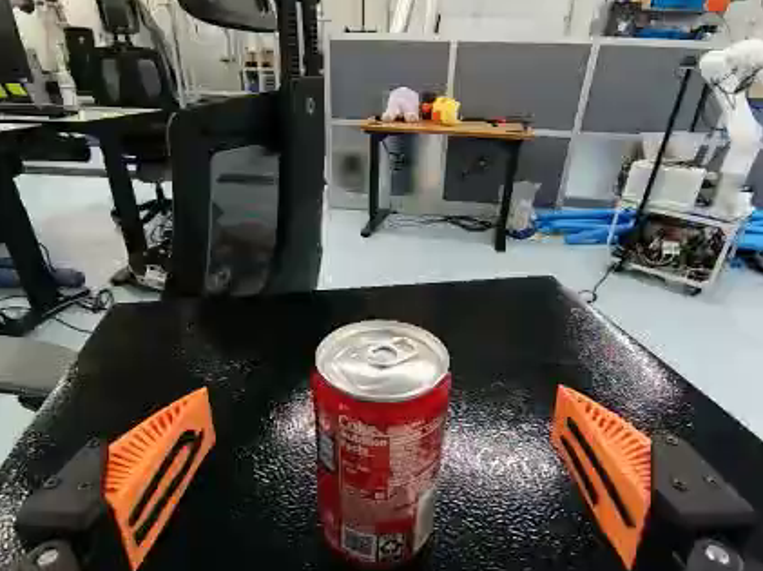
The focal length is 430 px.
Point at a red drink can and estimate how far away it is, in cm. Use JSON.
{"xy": [383, 372], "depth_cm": 16.8}
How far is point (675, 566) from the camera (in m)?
0.108
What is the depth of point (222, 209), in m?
0.550
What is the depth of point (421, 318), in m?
0.404
